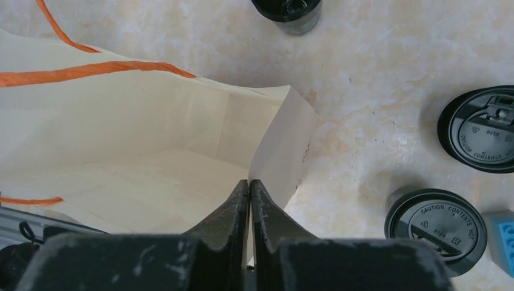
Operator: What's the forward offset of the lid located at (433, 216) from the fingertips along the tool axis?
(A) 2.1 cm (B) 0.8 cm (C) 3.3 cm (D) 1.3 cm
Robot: C
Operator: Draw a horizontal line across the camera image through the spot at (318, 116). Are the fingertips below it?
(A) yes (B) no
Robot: A
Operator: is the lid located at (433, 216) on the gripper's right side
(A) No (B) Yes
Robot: B
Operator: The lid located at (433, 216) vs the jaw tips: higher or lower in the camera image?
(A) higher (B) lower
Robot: B
